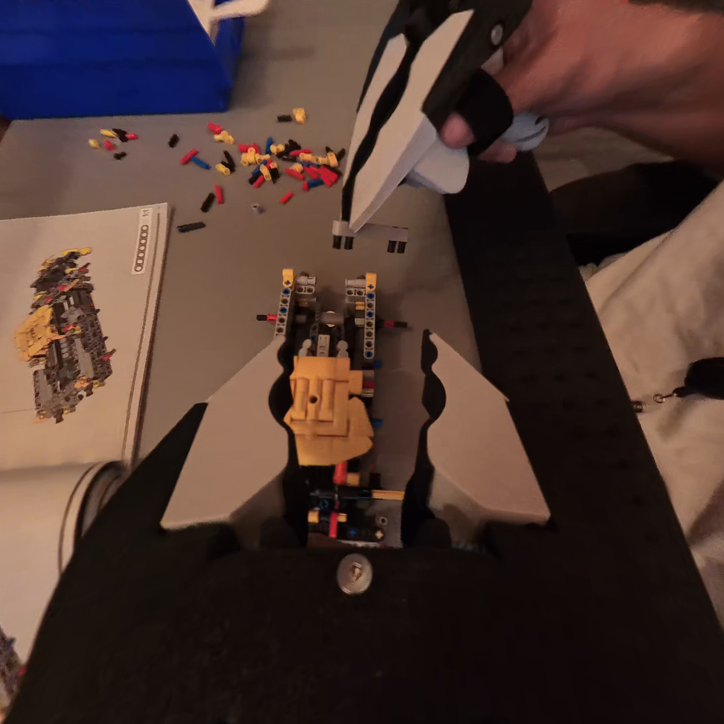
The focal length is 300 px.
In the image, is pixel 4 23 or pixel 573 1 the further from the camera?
pixel 4 23

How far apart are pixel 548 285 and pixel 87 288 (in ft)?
1.341

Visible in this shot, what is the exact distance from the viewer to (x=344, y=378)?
0.594 feet

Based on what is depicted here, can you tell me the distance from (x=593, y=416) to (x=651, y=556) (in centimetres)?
8.6

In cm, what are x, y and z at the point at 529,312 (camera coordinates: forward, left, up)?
(24.8, -13.7, 4.0)

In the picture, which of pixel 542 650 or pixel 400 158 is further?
pixel 400 158

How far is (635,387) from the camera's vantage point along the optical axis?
0.239m

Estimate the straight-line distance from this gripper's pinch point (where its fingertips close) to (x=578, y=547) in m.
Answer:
0.115

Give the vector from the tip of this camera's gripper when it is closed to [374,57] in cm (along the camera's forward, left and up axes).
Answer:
(3.1, -0.7, 17.0)

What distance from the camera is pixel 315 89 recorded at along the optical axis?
38.9 cm

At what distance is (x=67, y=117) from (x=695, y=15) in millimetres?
582

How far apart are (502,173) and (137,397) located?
392mm

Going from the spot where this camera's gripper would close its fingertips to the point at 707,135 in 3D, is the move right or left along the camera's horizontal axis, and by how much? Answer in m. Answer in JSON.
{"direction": "right", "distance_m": 0.236}

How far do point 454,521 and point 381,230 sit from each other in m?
0.172

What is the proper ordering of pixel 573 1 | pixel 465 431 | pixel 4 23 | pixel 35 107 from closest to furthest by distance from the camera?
pixel 465 431 < pixel 573 1 < pixel 4 23 < pixel 35 107

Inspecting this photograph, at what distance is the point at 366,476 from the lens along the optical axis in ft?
0.726

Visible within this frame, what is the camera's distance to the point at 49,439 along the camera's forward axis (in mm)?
226

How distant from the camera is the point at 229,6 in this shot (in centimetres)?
35.9

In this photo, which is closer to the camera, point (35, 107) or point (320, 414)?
point (320, 414)

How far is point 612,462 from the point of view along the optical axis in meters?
0.205

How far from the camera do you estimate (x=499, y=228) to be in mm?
281

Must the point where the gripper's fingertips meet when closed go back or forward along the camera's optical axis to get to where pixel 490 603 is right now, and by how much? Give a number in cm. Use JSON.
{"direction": "back", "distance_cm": 10.6}

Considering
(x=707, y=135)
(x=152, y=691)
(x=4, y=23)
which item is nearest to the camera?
(x=152, y=691)

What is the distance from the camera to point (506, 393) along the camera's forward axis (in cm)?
22.7

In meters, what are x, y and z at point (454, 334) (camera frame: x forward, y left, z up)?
(0.263, -0.081, 0.024)

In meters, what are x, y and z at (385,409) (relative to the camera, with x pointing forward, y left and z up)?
(0.239, -0.018, -0.038)

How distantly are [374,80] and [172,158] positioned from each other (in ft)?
0.925
